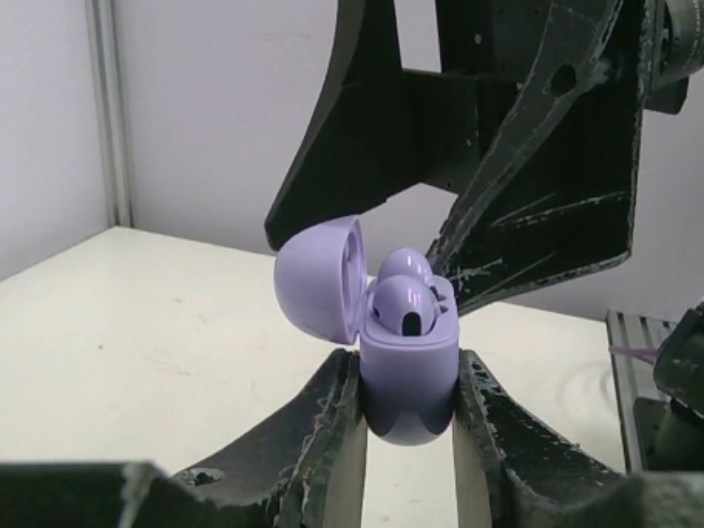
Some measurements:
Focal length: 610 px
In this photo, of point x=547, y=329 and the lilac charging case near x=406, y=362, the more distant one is point x=547, y=329.
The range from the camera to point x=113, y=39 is 848mm.
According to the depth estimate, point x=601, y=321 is 792mm from the camera.
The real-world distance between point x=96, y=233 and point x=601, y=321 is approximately 724mm.
